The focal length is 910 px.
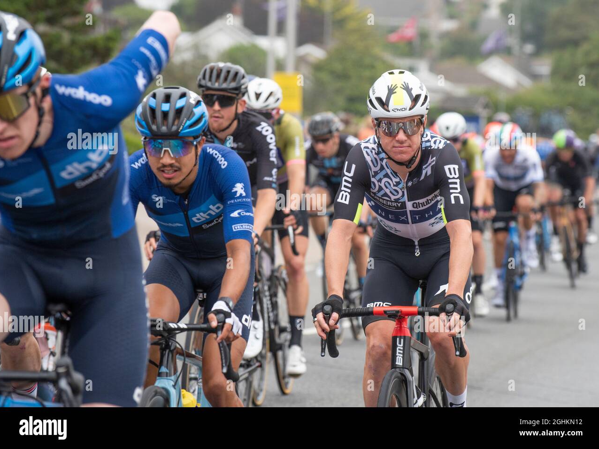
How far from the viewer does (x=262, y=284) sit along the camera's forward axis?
677 cm

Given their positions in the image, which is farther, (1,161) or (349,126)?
(349,126)

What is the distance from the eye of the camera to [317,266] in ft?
48.4

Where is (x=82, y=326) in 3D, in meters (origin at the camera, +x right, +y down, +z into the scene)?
(-0.81, 0.38, 3.43)

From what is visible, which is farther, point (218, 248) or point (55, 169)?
point (218, 248)

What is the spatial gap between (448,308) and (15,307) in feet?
6.32

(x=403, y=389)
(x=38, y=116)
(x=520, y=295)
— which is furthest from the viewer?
(x=520, y=295)

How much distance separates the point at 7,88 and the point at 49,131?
0.24 m

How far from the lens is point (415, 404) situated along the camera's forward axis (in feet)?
15.5

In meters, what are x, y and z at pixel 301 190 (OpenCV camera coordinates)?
(0.01, -0.30, 7.87)

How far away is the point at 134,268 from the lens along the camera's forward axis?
137 inches

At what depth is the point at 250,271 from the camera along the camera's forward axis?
16.9 ft

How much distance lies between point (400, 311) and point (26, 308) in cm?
187

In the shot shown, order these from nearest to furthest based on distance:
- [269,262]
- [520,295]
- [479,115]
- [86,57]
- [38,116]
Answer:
[38,116] < [269,262] < [520,295] < [86,57] < [479,115]

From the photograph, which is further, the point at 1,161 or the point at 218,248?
the point at 218,248

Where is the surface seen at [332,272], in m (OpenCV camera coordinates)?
(0.17, 0.25, 4.82)

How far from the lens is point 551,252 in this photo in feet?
59.5

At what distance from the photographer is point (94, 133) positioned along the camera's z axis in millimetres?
3269

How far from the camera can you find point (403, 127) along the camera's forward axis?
15.9 ft

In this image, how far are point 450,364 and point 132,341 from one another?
2245mm

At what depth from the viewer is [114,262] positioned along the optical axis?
3.44m

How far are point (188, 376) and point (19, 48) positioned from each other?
2.37 m

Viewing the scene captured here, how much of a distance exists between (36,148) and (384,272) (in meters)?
2.62
